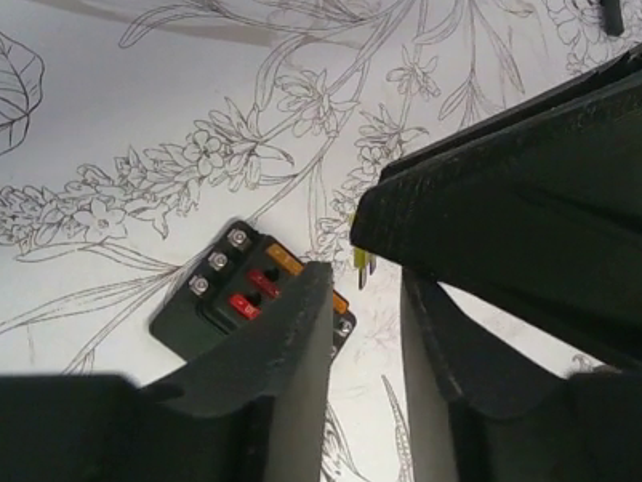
Question: What's the range from the camera to the surface at (188, 356), in cm?
Answer: 30.0 cm

Question: From this vantage point, how far off is the surface at (447, 393), in cm?
Answer: 7.2 cm

Question: Depth reading at the surface at (604, 84), in cm?
Answer: 12.9 cm

Question: Depth ordering question: the surface at (541, 76) in front of the surface at (186, 393) relative to the camera? (yes/no)
Answer: no

